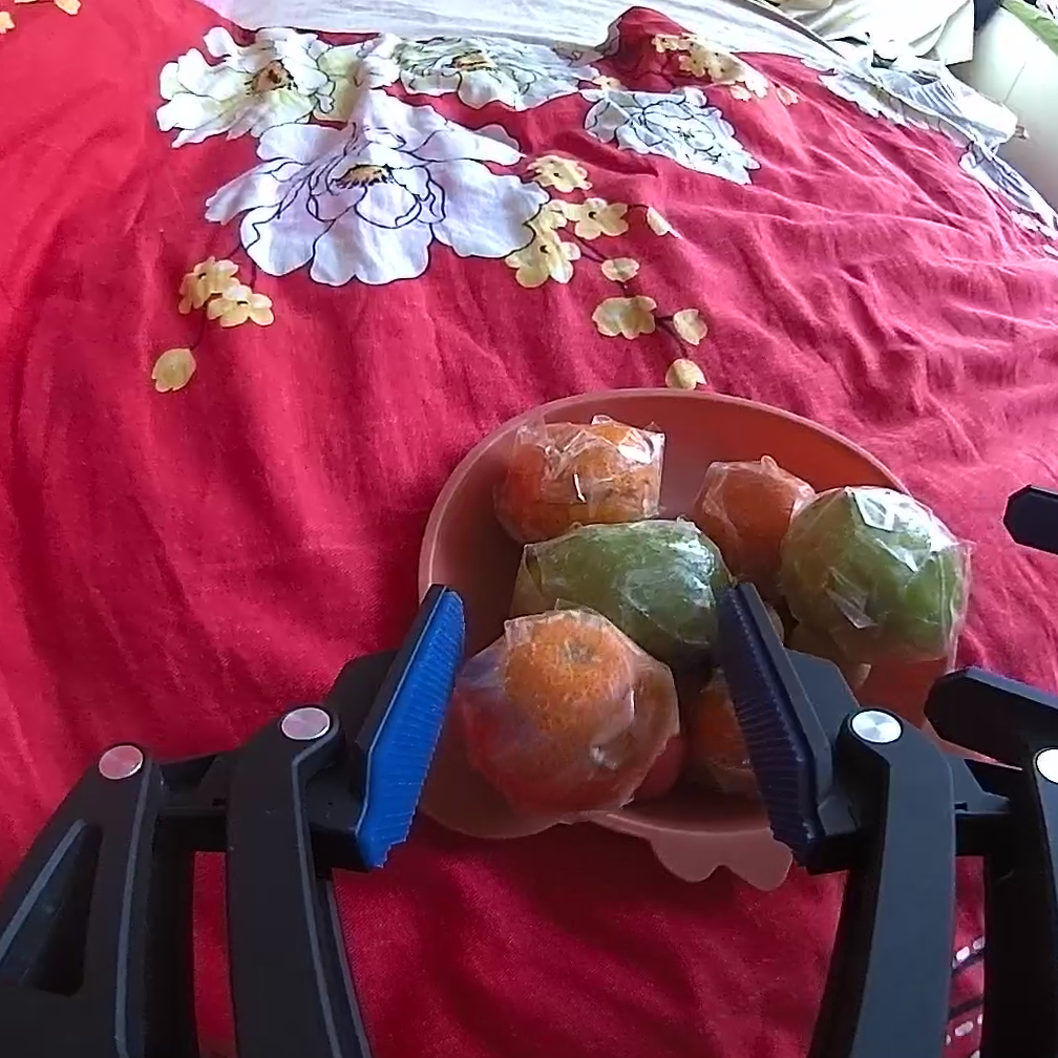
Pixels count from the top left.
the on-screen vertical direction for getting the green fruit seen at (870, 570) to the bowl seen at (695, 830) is down
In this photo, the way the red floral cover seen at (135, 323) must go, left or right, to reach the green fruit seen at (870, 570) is right.
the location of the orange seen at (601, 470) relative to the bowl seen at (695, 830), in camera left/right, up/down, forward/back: 0.02 meters to the left, 0.08 meters up and 0.03 meters forward
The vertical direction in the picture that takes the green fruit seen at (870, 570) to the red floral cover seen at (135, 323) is up.
